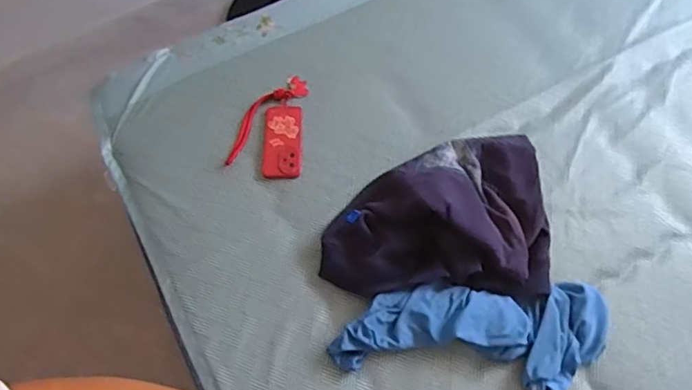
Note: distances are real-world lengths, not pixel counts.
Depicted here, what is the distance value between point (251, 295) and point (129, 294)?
0.577 metres

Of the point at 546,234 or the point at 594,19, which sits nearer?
the point at 546,234

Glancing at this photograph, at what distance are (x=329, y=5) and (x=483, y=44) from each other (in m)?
0.358

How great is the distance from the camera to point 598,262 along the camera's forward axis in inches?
40.74

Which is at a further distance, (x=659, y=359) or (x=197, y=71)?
(x=197, y=71)

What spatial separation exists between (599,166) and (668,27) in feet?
1.330

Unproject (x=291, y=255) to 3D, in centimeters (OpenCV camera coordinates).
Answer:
(-10.3, 11.4, 103.2)

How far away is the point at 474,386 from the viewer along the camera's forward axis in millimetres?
944

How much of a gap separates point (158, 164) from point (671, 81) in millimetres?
1090

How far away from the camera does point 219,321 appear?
99.4 cm

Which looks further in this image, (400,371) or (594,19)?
(594,19)

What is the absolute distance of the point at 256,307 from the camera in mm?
999

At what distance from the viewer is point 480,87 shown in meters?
1.181

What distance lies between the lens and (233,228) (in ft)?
3.488

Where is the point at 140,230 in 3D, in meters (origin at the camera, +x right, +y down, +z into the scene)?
(-0.401, 0.069, 1.052)

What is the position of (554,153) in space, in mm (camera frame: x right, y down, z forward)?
(417, -83, 1121)

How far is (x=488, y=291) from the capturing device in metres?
0.977

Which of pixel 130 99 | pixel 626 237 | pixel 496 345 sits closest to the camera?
pixel 496 345

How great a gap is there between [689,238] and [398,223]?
546mm

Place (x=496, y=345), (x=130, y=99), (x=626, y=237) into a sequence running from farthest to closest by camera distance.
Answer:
(x=130, y=99), (x=626, y=237), (x=496, y=345)

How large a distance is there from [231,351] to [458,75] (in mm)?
731

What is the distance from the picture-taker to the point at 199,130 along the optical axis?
1155 mm

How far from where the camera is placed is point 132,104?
118.1cm
